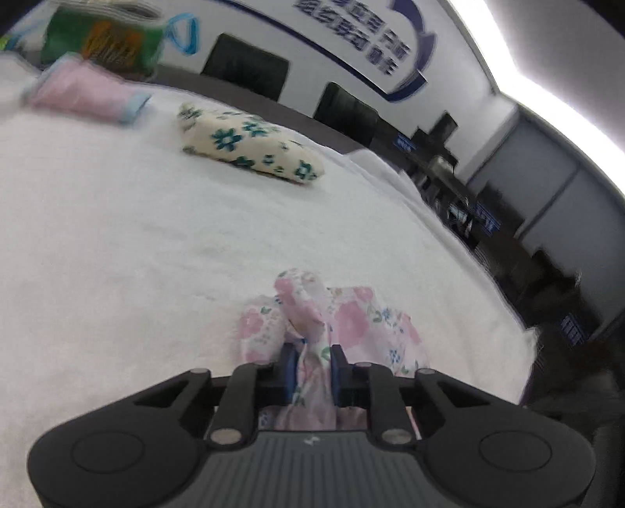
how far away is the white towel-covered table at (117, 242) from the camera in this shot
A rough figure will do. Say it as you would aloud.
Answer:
fifteen centimetres
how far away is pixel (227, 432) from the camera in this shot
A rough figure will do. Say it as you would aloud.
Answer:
six centimetres
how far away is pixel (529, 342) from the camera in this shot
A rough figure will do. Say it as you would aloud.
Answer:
fifty-two centimetres
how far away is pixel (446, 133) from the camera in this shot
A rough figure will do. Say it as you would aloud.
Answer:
three hundred fifty centimetres
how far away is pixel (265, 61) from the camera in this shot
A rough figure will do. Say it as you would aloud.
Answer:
one hundred twenty-four centimetres
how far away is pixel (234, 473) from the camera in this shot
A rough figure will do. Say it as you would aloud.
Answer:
five centimetres
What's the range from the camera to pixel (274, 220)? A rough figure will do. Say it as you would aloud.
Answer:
twenty-eight centimetres
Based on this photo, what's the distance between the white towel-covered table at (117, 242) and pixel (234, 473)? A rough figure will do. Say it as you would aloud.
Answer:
sixteen centimetres
